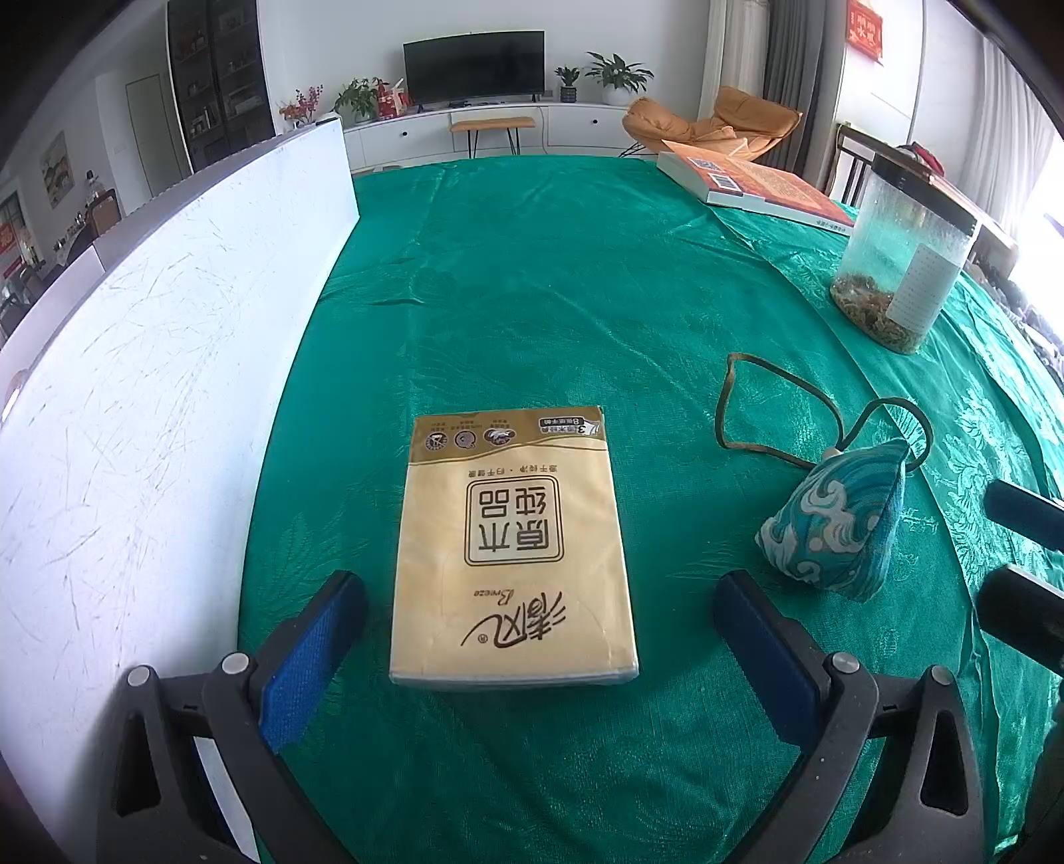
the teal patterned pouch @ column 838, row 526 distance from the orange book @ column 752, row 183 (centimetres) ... 40.3
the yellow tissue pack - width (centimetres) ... 5.2
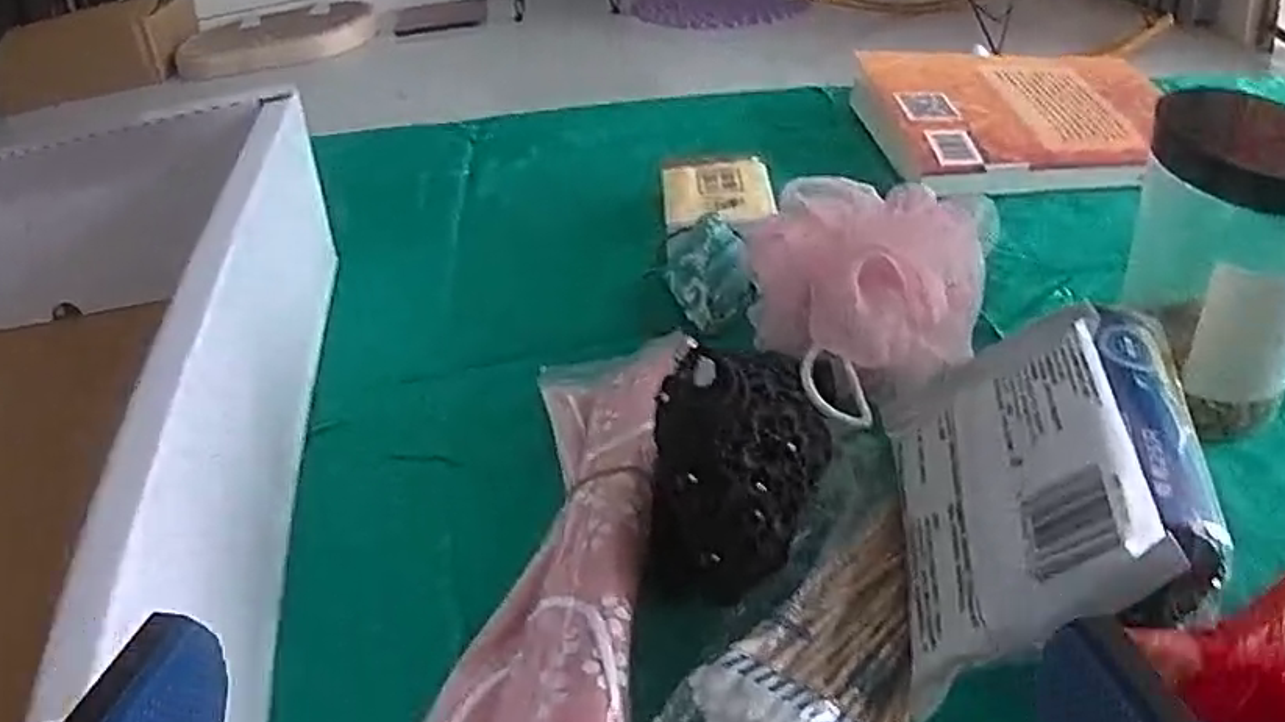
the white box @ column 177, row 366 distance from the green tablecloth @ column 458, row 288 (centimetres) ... 22.0
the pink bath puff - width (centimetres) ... 9.2
